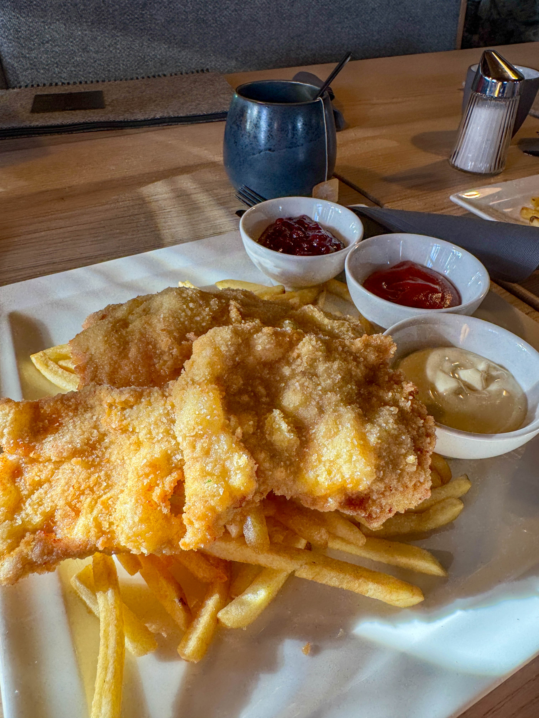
> Distance from camera: which is greater, the glass sugar shaker or the small white bowl @ x=420, y=255?
1: the small white bowl
2: the glass sugar shaker
2: the glass sugar shaker
> Edge to edge, how wide is the blue ceramic mug?
1: 304mm
2: 47mm
3: 163mm
4: 88mm
4: 88mm
> For this photo, is the fried schnitzel slice @ x=174, y=330 or the blue ceramic mug closer to the camera?
1: the fried schnitzel slice
2: the blue ceramic mug
1: the fried schnitzel slice
